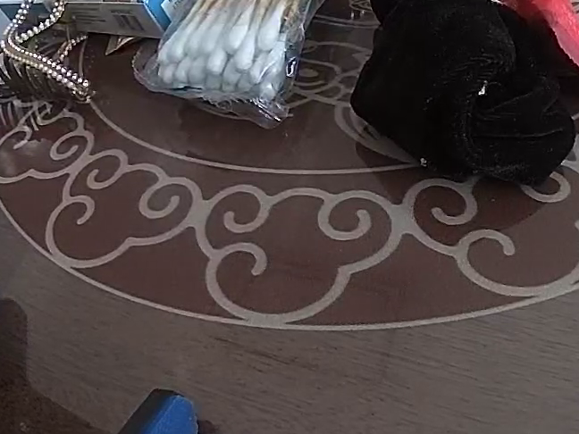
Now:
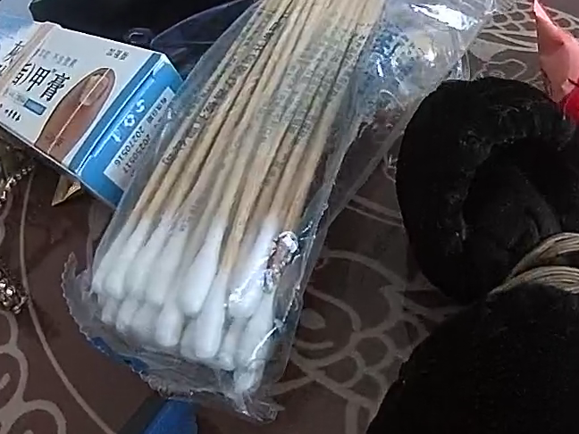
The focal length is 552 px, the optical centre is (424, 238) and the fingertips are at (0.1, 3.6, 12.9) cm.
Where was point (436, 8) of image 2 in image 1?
out of view
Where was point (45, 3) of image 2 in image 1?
out of view
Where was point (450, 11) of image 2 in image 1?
out of view
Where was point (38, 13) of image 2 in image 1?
out of view
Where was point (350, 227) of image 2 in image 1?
[329, 36]
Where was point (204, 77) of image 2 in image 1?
out of view
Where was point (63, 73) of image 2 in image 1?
out of view
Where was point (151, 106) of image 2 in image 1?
out of view
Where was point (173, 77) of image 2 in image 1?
out of view
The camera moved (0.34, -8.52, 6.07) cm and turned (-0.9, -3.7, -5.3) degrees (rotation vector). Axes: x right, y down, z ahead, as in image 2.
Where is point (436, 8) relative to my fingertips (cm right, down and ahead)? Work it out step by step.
Same point in image 1: out of view, so can't triangulate
Depth by eye ≈ 13.9 cm
Right of the camera ≈ 0.3 cm
Down from the camera ≈ -6.2 cm
From the fingertips = (right, down, depth) - fingertips = (0.3, -6.2, 13.9) - (0.1, 3.6, 12.9) = (0.2, -9.8, 1.0) cm
Between the fingers? no
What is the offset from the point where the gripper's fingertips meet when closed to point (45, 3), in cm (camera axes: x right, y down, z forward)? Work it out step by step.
Same point in image 1: out of view, so can't triangulate
Depth by eye ≈ 17.4 cm
Right of the camera ≈ -15.8 cm
Down from the camera ≈ -9.8 cm
From the fingertips = (right, down, depth) - fingertips = (-15.8, -9.8, 17.4) - (0.1, 3.6, 12.9) = (-15.9, -13.4, 4.5) cm
Between the fingers? no
